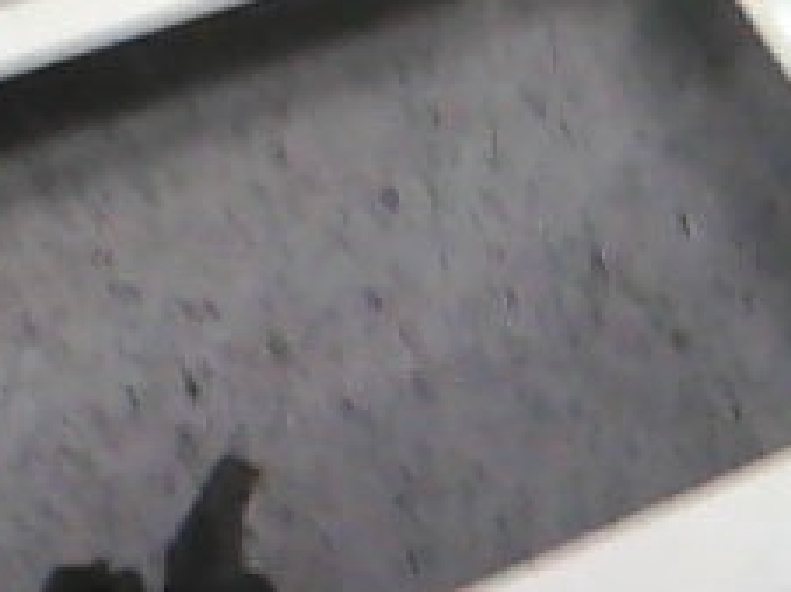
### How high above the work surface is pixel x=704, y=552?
32 mm

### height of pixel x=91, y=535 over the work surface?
0 mm

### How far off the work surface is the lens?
230 mm

